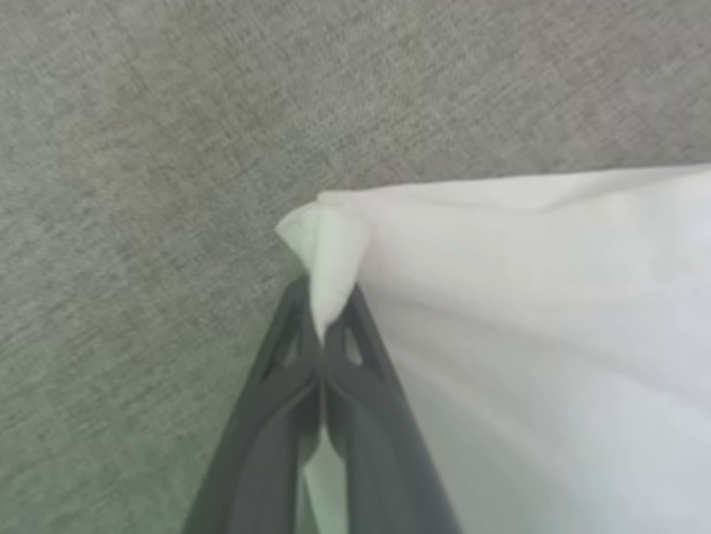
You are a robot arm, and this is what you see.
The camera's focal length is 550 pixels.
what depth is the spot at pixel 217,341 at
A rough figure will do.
Depth: 4 inches.

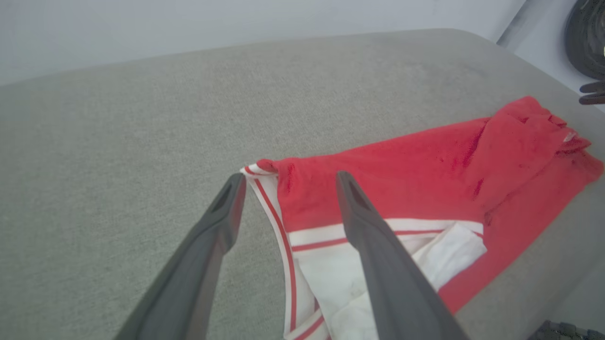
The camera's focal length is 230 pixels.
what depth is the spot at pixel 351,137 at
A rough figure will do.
Depth: 10 inches.

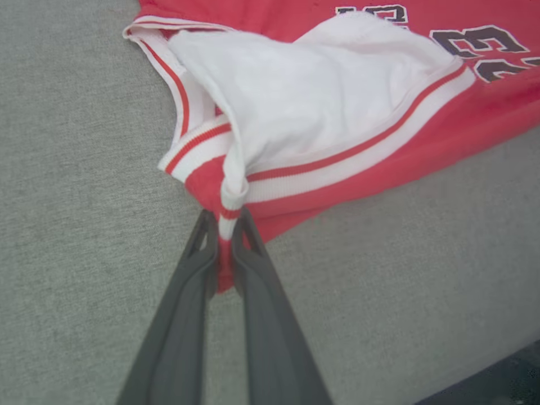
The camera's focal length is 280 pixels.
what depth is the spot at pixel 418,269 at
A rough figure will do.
Depth: 7 inches.

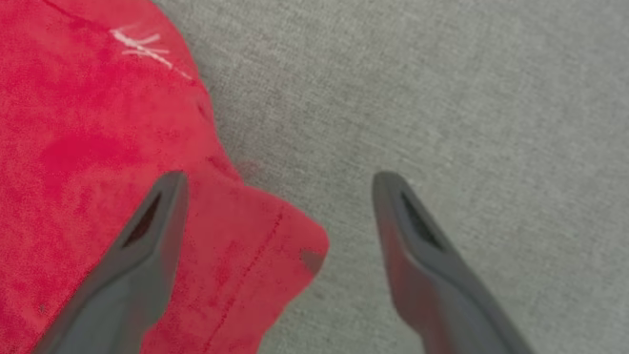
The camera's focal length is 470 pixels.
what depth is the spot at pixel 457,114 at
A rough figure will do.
Depth: 7 inches.

